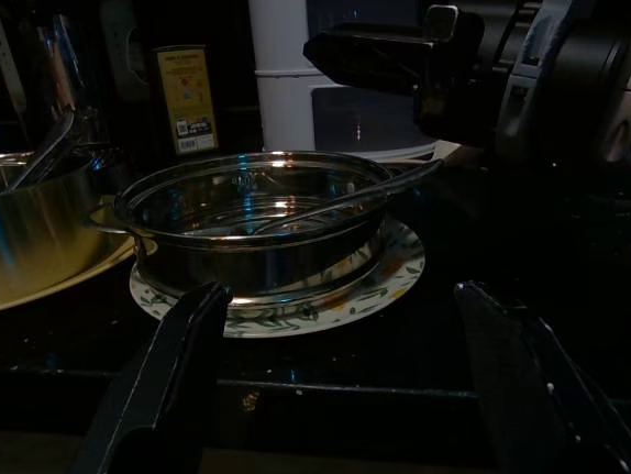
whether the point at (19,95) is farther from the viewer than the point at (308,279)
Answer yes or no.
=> Yes.
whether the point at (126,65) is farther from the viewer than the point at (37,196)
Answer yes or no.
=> Yes.
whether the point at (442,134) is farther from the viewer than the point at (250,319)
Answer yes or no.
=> No.
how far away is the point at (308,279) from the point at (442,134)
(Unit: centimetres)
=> Approximately 10.0 centimeters.
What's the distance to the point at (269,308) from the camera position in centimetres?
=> Approximately 24.1 centimeters.
